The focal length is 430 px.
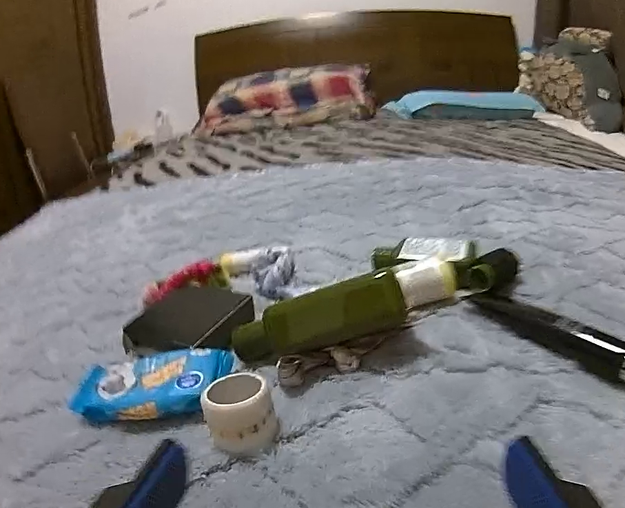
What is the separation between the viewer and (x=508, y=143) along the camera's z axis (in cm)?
102.0

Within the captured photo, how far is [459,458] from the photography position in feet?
0.538

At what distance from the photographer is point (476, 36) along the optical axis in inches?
66.11

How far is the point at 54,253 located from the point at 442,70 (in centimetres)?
174.8

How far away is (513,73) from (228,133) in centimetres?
129.7

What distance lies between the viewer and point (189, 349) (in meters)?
0.251

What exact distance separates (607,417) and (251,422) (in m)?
0.177

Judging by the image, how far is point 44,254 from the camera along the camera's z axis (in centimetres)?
53.9

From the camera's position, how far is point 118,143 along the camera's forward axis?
2.059 meters

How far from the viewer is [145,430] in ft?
0.685

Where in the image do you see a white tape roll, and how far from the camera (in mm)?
(239, 415), 177 mm

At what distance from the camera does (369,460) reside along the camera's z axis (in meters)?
0.172

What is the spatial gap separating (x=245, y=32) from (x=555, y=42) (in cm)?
136.9

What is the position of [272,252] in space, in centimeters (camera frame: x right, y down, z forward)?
(-3.3, -0.1, 35.0)

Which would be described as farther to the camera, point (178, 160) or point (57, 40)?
point (57, 40)

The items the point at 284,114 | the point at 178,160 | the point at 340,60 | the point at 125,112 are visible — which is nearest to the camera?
the point at 178,160

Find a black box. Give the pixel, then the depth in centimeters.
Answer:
(189, 321), 27.8 centimeters

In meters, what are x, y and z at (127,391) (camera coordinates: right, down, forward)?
(-0.109, 0.075, 0.221)

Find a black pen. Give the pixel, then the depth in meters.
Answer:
[572,340], 0.204 meters

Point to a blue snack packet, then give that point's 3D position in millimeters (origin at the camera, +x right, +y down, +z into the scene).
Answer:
(154, 384), at (-90, 70, 221)

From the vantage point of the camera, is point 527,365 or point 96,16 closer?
point 527,365

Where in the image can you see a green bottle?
[336, 311]
